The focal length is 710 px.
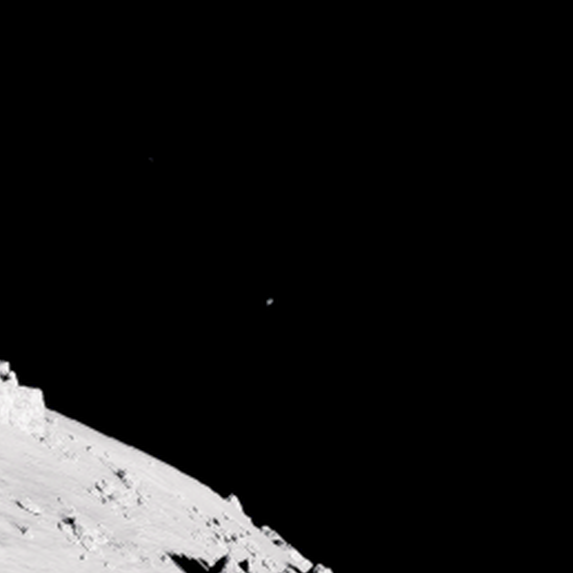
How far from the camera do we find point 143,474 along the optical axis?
55.2 m

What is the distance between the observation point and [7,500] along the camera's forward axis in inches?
1215

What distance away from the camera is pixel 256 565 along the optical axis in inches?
2022

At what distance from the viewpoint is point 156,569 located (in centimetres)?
3397

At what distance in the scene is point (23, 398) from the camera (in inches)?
1805

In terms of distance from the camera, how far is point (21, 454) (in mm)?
39167

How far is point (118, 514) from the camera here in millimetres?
39565

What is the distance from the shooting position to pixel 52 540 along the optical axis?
96.1ft

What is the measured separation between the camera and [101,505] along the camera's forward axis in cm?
3910
